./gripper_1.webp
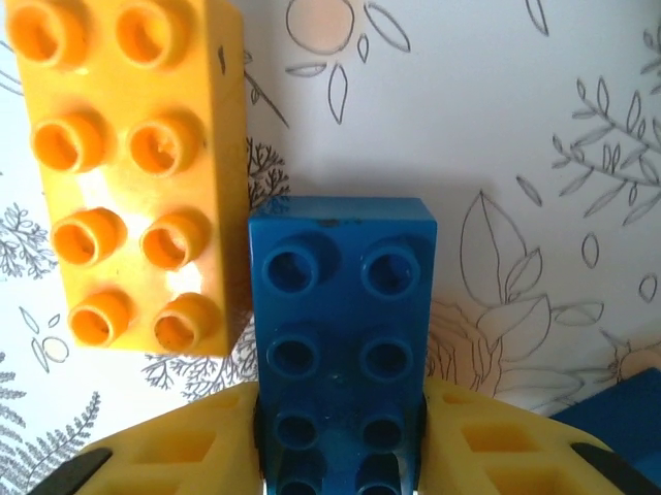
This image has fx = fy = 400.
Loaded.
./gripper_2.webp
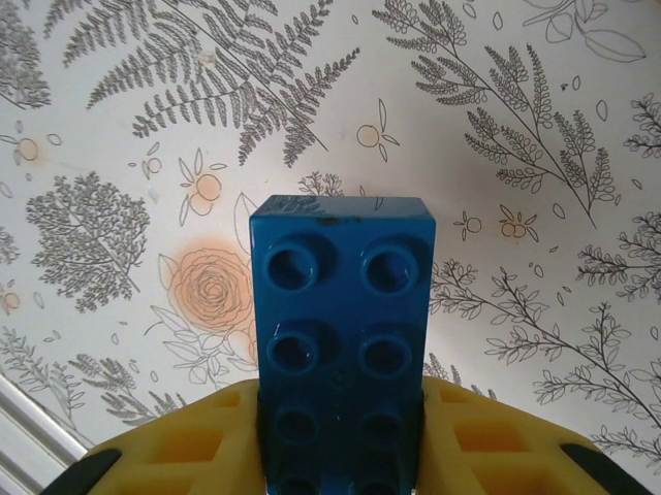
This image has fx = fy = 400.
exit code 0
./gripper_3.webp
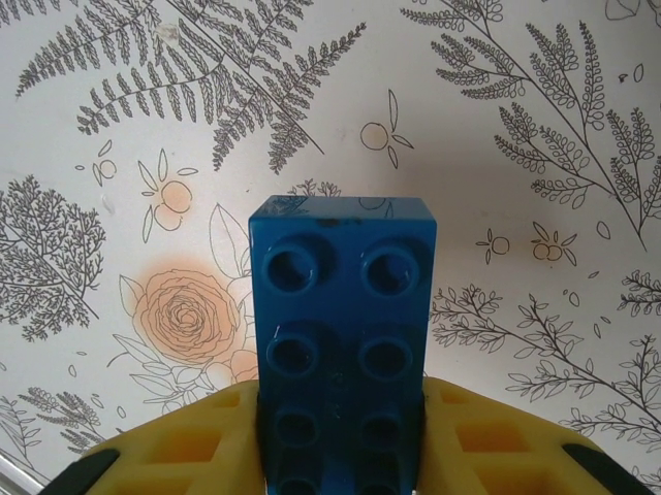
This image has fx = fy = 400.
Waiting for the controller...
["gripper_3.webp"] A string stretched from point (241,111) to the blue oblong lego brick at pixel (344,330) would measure 0.081 m.
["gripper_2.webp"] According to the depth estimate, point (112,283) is 0.179 m from the camera.
